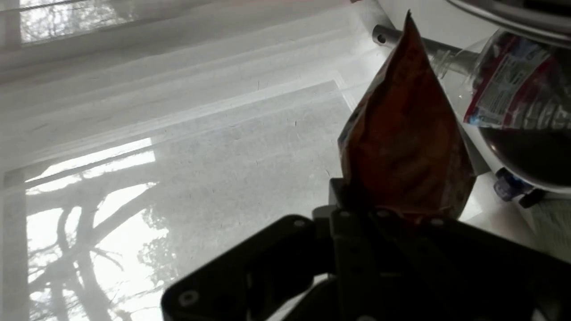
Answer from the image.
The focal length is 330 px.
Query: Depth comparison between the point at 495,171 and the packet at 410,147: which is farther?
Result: The point at 495,171
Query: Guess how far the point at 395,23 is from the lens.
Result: 561 mm
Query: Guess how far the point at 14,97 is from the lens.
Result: 500 mm
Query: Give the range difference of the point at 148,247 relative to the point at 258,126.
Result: -67 mm
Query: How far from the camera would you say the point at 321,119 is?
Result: 494 mm
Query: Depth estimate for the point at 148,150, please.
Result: 470 mm
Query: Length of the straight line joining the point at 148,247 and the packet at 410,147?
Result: 373 mm
